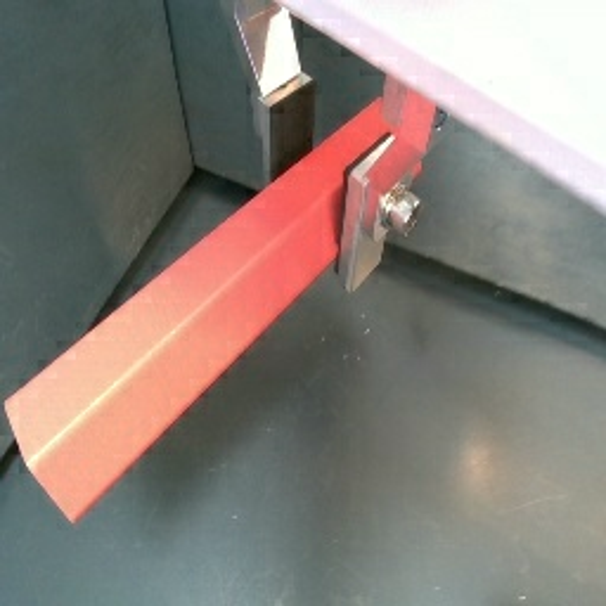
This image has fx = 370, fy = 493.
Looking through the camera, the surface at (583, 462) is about 7 inches away.
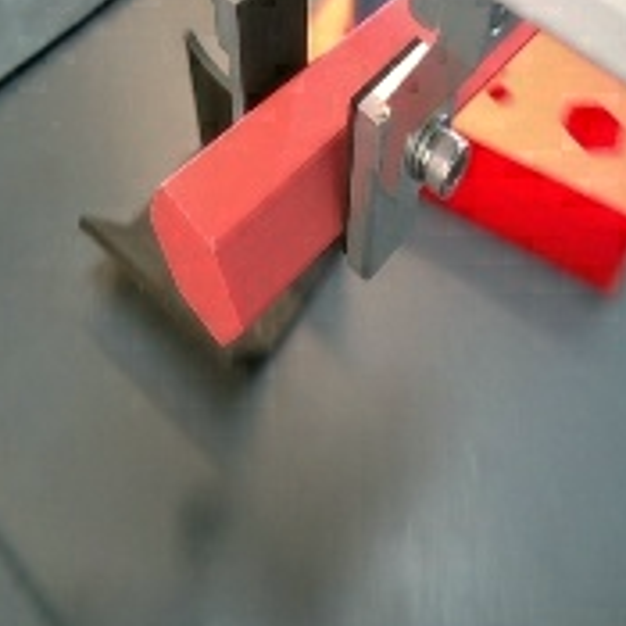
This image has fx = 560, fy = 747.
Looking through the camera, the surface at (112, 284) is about 14 inches away.
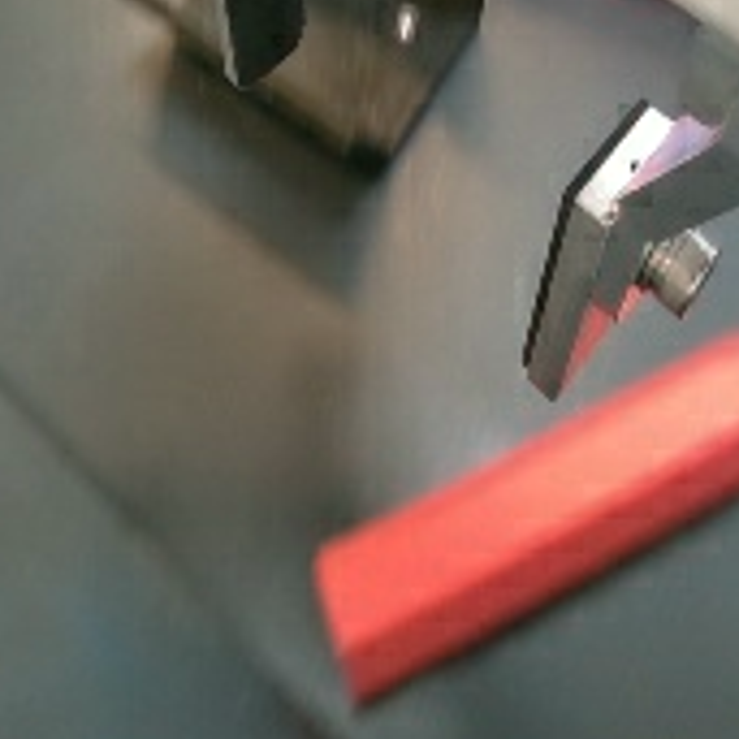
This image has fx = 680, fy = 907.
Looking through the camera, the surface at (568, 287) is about 4 inches away.
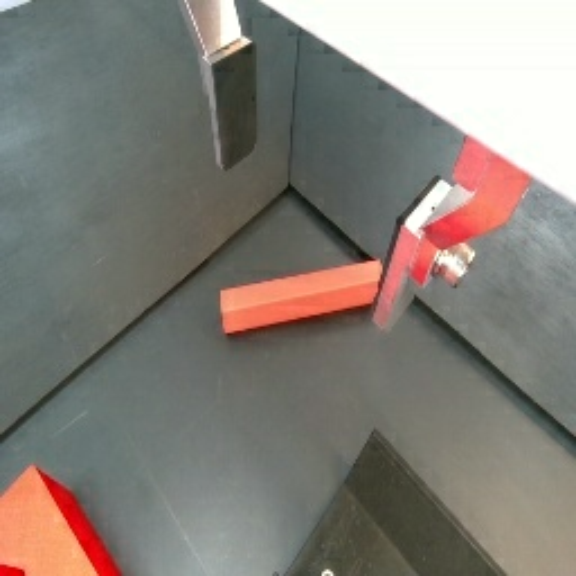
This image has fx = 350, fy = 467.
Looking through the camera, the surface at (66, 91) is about 11 inches away.
